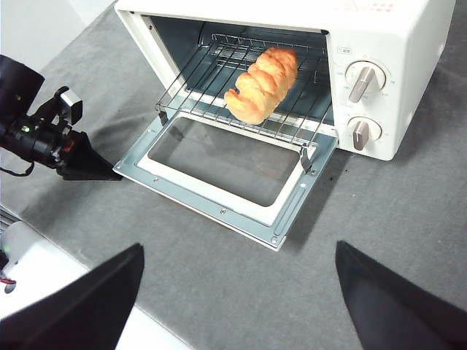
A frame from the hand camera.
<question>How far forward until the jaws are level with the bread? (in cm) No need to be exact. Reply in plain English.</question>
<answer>The forward distance from the fingertips along the approach axis to the bread is 30 cm.</answer>
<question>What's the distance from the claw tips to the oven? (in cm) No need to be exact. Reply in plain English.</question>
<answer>The distance separating the oven from the fingertips is 35 cm.</answer>
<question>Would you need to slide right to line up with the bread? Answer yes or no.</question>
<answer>Yes</answer>
